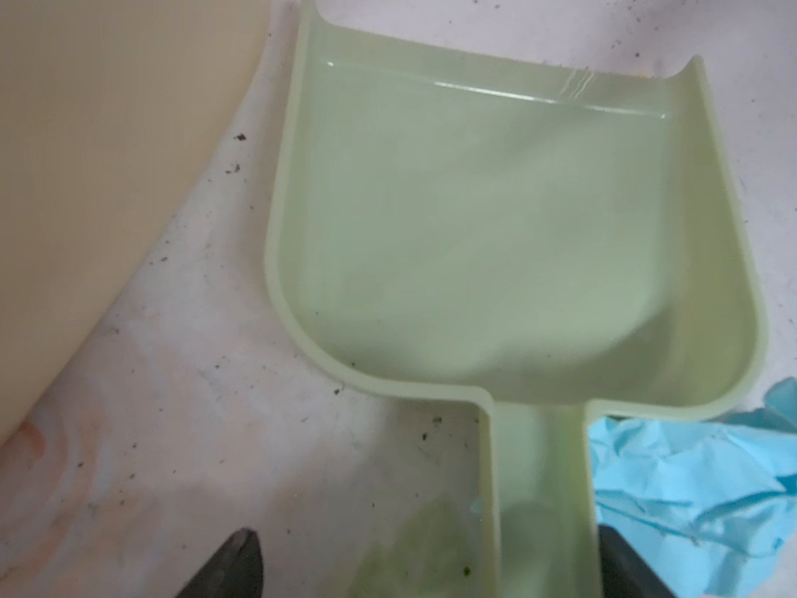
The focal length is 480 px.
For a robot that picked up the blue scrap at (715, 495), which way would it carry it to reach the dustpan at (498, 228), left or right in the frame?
left
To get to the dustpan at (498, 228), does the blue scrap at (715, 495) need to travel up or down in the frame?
up
